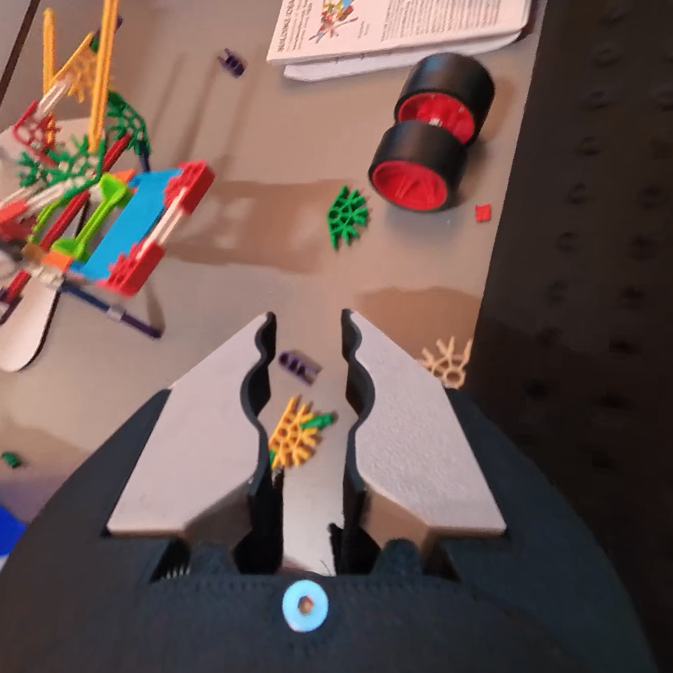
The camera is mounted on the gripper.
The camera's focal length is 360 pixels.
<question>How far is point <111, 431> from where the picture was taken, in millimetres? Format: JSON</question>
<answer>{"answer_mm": 230}</answer>
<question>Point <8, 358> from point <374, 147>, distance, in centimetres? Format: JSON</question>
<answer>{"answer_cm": 31.8}</answer>
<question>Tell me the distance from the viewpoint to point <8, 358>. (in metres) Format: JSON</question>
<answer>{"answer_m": 0.273}</answer>
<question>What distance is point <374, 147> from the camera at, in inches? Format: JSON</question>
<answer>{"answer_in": 8.7}</answer>
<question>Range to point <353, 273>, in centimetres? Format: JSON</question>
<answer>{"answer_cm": 20.7}</answer>
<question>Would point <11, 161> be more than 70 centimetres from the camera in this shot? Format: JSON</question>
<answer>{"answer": false}</answer>
